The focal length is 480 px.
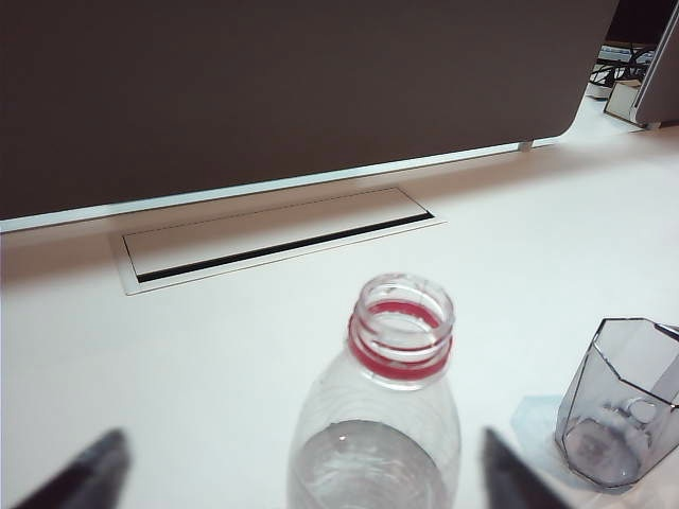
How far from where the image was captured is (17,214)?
1.676ft

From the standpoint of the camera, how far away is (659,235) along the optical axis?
2.155ft

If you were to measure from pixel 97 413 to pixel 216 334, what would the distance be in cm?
11.0

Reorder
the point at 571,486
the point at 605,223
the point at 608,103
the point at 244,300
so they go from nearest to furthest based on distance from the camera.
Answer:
1. the point at 571,486
2. the point at 244,300
3. the point at 605,223
4. the point at 608,103

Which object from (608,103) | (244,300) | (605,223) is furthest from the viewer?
(608,103)

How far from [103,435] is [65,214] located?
31.8cm

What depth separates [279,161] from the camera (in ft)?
2.062

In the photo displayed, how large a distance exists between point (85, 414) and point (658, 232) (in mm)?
707

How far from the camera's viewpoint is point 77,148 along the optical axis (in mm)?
499

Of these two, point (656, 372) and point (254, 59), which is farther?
point (254, 59)

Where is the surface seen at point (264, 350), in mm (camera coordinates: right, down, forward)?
(-73, 83, 419)

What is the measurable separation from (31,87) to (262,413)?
365 millimetres

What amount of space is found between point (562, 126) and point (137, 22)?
721 millimetres

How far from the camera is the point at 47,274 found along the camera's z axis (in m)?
0.475

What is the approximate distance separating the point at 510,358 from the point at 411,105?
389 millimetres

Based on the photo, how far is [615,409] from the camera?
30.5cm

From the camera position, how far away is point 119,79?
476 millimetres

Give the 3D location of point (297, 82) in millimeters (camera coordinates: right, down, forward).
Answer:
(-60, -205, 569)

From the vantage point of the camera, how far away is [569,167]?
83.4cm

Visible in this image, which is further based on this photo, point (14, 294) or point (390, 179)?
point (390, 179)

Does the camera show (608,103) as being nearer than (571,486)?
No

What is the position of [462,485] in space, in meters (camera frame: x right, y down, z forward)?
(0.078, 0.158, 0.334)

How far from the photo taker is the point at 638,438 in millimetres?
305
